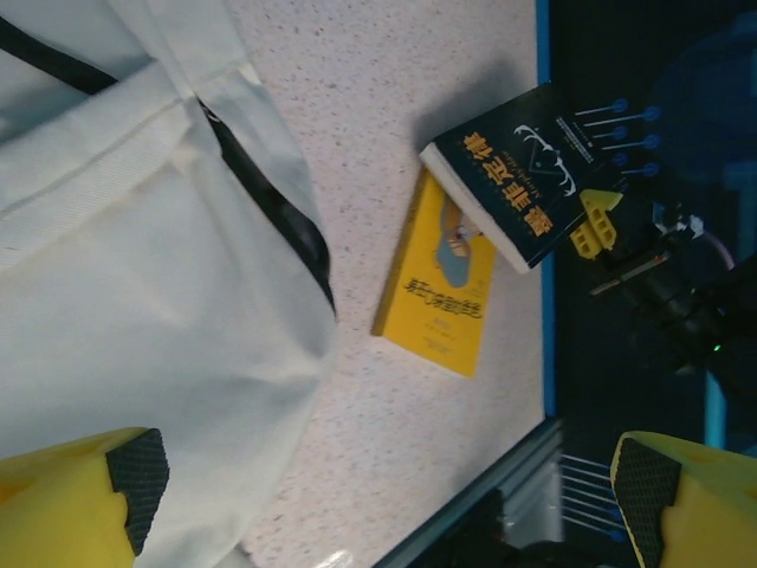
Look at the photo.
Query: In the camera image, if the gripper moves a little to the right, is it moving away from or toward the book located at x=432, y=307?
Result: Toward.
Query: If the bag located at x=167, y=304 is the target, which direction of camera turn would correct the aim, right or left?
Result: Left.
